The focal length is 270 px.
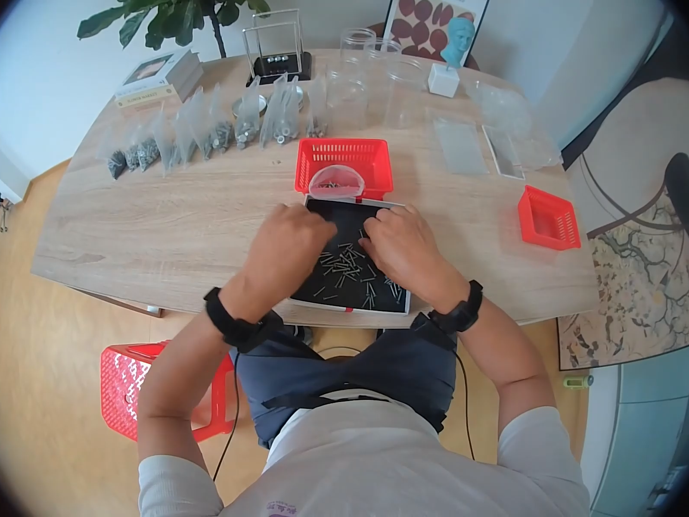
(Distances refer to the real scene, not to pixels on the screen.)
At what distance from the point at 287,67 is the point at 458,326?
0.724 metres

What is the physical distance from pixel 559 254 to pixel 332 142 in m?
0.529

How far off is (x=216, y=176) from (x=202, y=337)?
0.343 m

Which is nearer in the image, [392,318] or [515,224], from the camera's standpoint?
[392,318]

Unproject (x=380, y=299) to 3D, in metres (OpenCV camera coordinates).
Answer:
(0.055, 0.062, 0.398)

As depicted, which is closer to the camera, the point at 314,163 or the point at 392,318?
the point at 392,318

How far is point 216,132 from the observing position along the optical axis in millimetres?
462

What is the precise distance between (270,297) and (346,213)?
220 millimetres

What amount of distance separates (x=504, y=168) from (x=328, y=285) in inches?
18.59

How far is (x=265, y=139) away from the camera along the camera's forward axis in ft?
1.573

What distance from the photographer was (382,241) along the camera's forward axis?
0.333 m

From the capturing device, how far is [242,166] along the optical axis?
0.473 m

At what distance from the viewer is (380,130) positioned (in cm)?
51.7

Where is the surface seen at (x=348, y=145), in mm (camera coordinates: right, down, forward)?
(7, -202, 446)

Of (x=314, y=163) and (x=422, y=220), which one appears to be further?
(x=314, y=163)

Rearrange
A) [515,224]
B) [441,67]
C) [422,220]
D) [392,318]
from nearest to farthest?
[422,220], [392,318], [515,224], [441,67]

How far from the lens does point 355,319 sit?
15.40 inches

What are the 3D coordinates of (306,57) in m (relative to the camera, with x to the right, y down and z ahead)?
(-0.104, -0.564, 0.583)

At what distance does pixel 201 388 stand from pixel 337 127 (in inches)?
21.14

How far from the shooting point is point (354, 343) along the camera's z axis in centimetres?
111.4

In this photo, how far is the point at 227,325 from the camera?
0.852 ft

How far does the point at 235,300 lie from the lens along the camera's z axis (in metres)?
0.266

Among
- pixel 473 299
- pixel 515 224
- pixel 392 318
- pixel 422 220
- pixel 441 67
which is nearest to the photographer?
pixel 473 299
